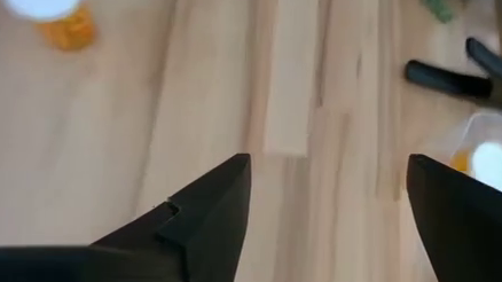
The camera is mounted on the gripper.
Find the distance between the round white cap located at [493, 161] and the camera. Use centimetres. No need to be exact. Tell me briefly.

Somewhere near 31 cm.

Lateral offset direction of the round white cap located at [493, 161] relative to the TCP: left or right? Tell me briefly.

Easy: right.

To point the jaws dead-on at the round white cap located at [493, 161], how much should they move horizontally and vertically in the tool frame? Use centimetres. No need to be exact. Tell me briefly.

Shift 15 cm right and 10 cm down.

